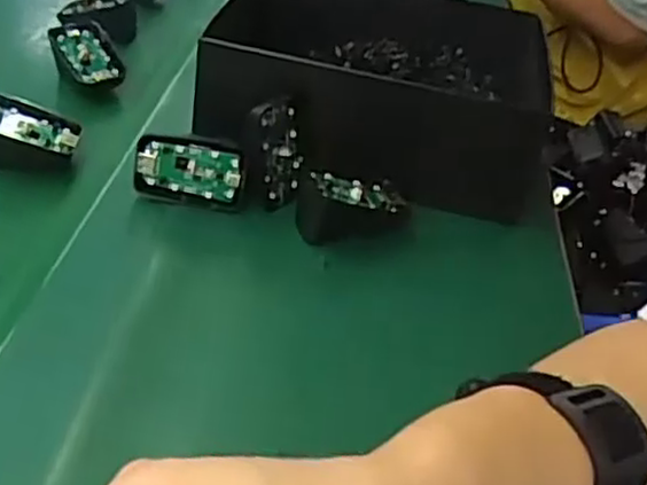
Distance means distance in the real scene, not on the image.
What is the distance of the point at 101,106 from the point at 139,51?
0.116 m

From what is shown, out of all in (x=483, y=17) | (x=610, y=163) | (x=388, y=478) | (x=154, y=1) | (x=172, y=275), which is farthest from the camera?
(x=610, y=163)

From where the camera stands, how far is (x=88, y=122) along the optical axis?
56.1 cm

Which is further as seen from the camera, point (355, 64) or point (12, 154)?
point (355, 64)

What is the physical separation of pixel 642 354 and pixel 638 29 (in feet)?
2.141

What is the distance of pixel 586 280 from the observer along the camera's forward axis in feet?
2.689

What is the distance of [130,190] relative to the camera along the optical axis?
1.621ft

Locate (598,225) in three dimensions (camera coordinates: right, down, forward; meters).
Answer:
(0.280, -0.020, 0.833)

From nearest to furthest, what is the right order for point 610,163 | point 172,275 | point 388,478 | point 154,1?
1. point 388,478
2. point 172,275
3. point 154,1
4. point 610,163

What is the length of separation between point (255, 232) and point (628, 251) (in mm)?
445

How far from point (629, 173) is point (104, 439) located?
625 millimetres

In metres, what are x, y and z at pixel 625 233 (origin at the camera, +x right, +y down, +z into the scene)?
(0.294, -0.011, 0.798)

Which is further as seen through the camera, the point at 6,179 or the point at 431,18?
the point at 431,18

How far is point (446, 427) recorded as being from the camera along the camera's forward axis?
0.858ft

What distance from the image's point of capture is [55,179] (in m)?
0.516

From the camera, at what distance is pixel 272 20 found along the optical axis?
62.2 centimetres

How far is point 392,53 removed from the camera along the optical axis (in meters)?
0.637

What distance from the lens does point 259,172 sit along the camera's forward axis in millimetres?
499

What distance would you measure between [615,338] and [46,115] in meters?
0.377

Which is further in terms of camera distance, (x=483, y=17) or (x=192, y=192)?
(x=483, y=17)

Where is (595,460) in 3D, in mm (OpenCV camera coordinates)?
(92, 73, 286)

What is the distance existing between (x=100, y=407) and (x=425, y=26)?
0.379 m

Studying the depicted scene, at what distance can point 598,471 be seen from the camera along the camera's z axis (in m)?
0.286
